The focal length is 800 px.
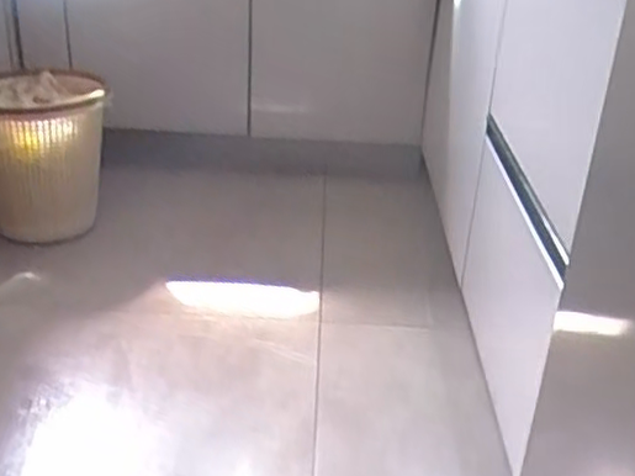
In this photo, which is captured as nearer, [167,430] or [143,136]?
[167,430]

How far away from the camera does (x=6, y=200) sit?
1.570 metres

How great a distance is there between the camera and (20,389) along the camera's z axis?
1224mm

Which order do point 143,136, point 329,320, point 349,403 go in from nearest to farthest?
1. point 349,403
2. point 329,320
3. point 143,136

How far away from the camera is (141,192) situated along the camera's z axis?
5.670 ft

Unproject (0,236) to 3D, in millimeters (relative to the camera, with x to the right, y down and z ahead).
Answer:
(-626, -4, 1599)

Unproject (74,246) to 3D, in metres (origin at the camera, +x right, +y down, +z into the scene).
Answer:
(-0.472, 0.016, 1.571)

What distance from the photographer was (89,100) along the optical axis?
1.514 m

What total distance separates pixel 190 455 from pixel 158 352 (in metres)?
0.248

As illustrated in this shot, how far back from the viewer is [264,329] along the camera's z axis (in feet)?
4.636

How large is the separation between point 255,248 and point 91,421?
0.790 meters

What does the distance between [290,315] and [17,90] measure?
0.694 m

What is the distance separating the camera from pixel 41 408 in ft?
3.903

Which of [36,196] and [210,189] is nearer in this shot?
[36,196]

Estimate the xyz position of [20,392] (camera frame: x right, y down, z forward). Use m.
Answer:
(-0.448, 0.233, 1.220)

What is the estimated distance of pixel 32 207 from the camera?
1546mm

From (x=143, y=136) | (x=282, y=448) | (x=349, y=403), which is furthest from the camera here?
(x=143, y=136)

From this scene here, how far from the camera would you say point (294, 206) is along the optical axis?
2.020 metres

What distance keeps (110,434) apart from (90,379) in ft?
0.459

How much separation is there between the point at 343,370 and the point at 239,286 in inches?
10.27

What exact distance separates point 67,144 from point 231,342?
1.645ft

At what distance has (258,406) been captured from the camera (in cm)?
122.5

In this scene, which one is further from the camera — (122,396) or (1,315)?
(1,315)
